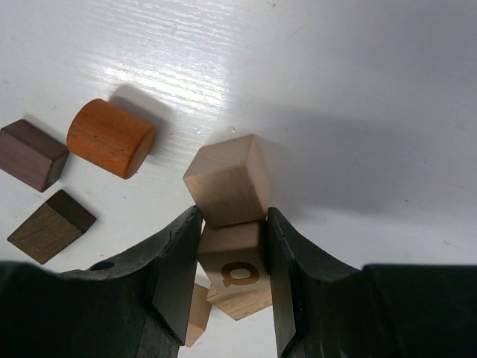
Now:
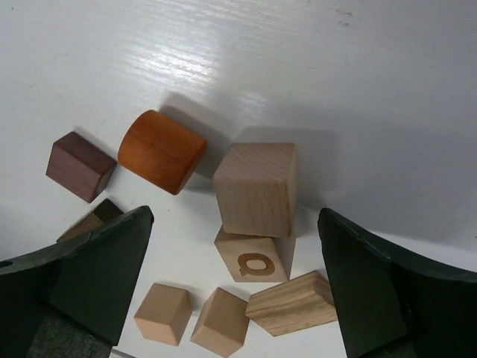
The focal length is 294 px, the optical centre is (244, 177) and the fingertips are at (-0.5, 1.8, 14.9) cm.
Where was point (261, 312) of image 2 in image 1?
[222, 295]
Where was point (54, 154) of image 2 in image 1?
[3, 141]
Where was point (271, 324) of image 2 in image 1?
[232, 306]
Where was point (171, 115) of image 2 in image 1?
[119, 105]
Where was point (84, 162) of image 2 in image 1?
[35, 148]
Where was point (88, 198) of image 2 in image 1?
[40, 187]
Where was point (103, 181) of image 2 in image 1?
[56, 169]
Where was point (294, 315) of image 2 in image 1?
[253, 295]
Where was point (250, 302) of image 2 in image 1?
[210, 288]
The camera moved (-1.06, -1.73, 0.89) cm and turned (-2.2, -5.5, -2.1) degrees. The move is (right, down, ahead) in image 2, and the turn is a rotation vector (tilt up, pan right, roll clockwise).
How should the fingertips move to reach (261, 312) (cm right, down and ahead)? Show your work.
In image 1: (222, 295)
Lens distortion: small
With the camera's turn undone = (222, 295) rotated by (2.2, 5.5, 2.1) degrees = (246, 281)
Disparity in y = 281 − 312 = -31 px
Pixels from centre = 281 − 177 = 104 px
Depth = (focal length × move down − pixels from centre × move ahead) ÷ disparity = (294 × (-1.73) − 104 × 0.89) ÷ (-31) = (-508.62 − 92.56) ÷ (-31) = -601.18 ÷ (-31) = 19.4 cm
Right of the camera = (x − centre x) × depth ÷ focal length = (261 − 244) × 19.4 ÷ 294 = 1.1 cm
Down from the camera = (y − centre y) × depth ÷ focal length = (312 − 177) × 19.4 ÷ 294 = 8.9 cm
From the fingertips = (right, down, depth) − fingertips = (1.1, 8.9, 19.4) − (-0.5, 1.8, 14.9) = (1.6, 7.1, 4.5) cm
Is that point where the fingertips would close? no
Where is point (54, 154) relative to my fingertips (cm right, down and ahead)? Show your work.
In image 1: (3, 141)
Lens distortion: small
With the camera's turn undone = (3, 141) rotated by (2.2, 5.5, 2.1) degrees = (47, 125)
Disparity in y = 125 − 154 = -29 px
Pixels from centre = 125 − 177 = -52 px
Depth = (focal length × move down − pixels from centre × move ahead) ÷ disparity = (294 × (-1.73) − (-52) × 0.89) ÷ (-29) = (-508.62 − (-46.28)) ÷ (-29) = -462.34 ÷ (-29) = 15.9 cm
Right of the camera ≈ -10.4 cm
Down from the camera ≈ -1.2 cm
From the fingertips = (right, down, depth) − fingertips = (-10.4, -1.2, 15.9) − (-0.5, 1.8, 14.9) = (-9.9, -3.0, 1.0) cm
Is that point where the fingertips would close? no
